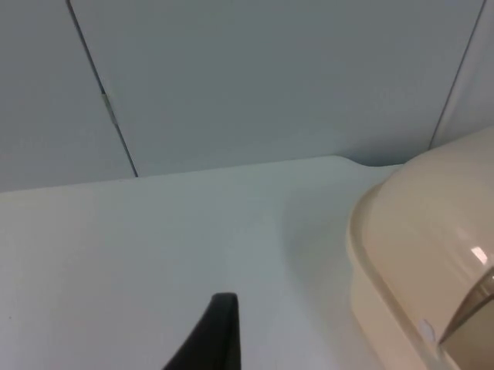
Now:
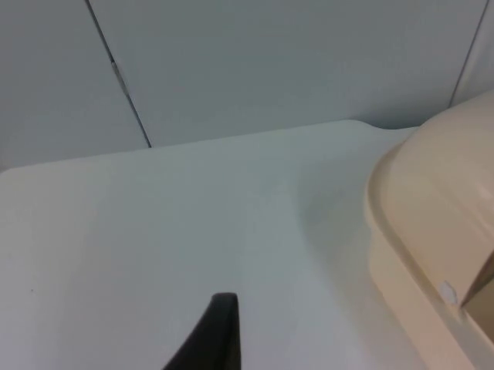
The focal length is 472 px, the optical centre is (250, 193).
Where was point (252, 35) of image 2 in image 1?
[241, 73]
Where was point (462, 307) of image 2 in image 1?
[440, 345]
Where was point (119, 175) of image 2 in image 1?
[104, 203]
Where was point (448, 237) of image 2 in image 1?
[426, 276]
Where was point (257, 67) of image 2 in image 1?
[245, 103]
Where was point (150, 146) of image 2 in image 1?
[136, 176]
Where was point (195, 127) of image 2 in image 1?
[182, 158]
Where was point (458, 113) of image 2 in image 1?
[436, 156]
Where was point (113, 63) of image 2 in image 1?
[104, 95]
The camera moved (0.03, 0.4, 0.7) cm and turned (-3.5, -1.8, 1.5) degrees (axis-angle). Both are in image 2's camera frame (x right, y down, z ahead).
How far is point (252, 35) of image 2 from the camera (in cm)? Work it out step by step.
Same point in image 1: (241, 73)
Lens distortion: small
With the camera's turn undone = (241, 73) rotated by (3.5, 1.8, -1.5) degrees = (252, 42)
Shift in y = 42 - 35 = 7 px, too small to triangulate
Estimated depth ≈ 49.4 cm
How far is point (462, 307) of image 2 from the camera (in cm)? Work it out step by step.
Same point in image 1: (440, 345)
Lens distortion: small
With the camera's turn undone = (440, 345) rotated by (3.5, 1.8, -1.5) degrees = (458, 310)
Shift in x = 458 - 462 = -4 px, too small to triangulate
Estimated depth ≈ 33.2 cm
